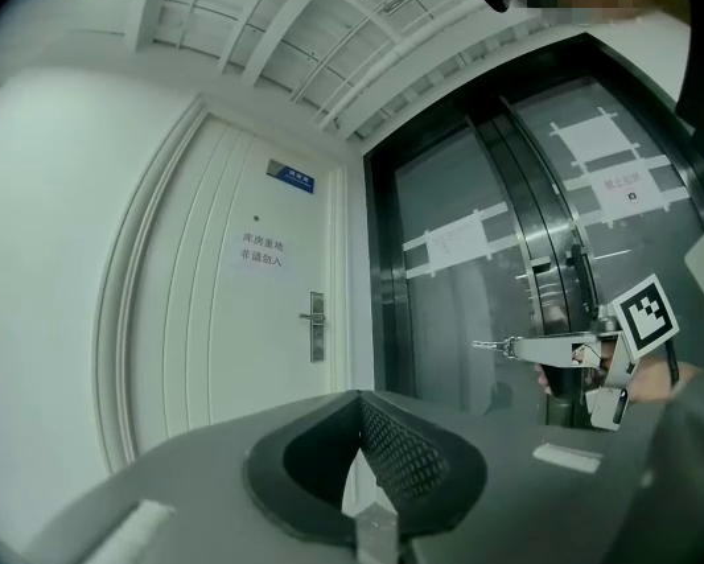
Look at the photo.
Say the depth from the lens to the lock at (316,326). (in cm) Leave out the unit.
94.2
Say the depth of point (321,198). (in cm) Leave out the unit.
118.0
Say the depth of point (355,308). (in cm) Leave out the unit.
110.5
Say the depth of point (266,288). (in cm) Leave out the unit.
83.4
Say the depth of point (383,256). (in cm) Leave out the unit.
126.7
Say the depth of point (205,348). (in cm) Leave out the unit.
61.9
